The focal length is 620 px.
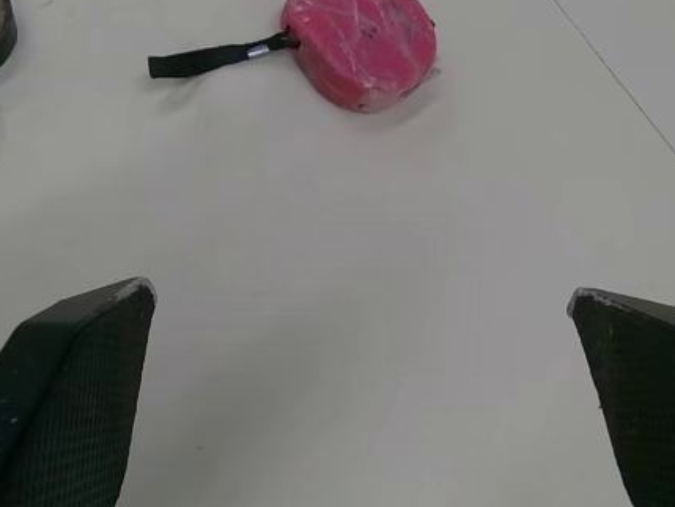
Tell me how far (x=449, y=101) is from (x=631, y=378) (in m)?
0.207

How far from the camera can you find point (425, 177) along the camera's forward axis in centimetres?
25.9

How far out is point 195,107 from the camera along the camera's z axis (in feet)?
0.761

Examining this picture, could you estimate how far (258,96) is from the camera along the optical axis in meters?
0.242

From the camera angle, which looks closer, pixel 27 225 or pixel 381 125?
pixel 27 225

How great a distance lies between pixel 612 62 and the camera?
32.1 centimetres

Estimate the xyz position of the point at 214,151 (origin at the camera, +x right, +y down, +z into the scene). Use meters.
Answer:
(-0.046, -0.038, 0.230)

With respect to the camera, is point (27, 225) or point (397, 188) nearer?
point (27, 225)

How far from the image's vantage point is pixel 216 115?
23.4 centimetres

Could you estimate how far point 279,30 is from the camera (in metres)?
0.254

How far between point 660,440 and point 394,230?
17.3cm

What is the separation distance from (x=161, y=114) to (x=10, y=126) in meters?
0.051

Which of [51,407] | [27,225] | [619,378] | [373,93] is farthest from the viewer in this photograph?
[373,93]

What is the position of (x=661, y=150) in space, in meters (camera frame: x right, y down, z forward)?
(0.166, -0.053, 0.316)

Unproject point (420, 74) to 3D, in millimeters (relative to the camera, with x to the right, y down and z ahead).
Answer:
(34, -73, 252)

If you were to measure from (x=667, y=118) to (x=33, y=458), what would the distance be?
1.138ft

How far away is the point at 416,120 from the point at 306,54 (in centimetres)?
5.5

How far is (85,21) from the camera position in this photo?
22.6 centimetres

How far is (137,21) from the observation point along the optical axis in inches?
9.16

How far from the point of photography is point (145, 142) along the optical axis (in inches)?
8.72

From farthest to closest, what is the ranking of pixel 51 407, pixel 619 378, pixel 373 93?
pixel 373 93, pixel 619 378, pixel 51 407

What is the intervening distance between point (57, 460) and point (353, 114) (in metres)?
0.210
